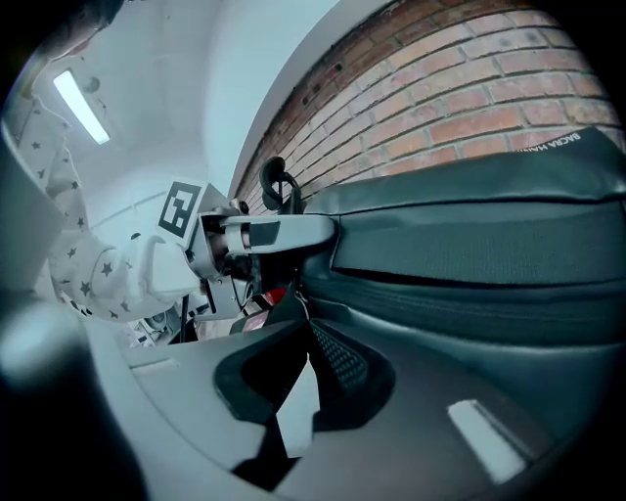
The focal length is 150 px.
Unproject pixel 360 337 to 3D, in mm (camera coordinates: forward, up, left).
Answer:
(77, -52, -29)

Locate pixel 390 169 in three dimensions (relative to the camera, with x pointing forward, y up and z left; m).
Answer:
(0.376, 0.234, -0.236)

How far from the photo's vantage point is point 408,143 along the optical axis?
0.995 ft

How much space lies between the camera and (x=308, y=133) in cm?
52.5

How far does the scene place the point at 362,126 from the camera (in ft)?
1.212

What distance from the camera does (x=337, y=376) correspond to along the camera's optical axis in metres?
0.075

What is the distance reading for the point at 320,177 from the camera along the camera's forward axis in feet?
1.947

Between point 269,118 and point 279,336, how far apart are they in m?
0.902

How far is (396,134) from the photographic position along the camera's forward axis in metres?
0.313

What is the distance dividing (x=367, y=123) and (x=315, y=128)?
229 mm

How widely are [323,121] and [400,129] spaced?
294mm

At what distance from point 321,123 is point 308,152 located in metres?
0.134

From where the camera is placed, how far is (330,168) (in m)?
0.538

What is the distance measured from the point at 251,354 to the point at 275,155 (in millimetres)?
904

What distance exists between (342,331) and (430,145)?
0.458 meters

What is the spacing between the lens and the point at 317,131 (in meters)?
0.492

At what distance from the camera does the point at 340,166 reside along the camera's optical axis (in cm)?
50.0

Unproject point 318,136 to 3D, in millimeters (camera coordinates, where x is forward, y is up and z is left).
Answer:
(500, 444, -28)
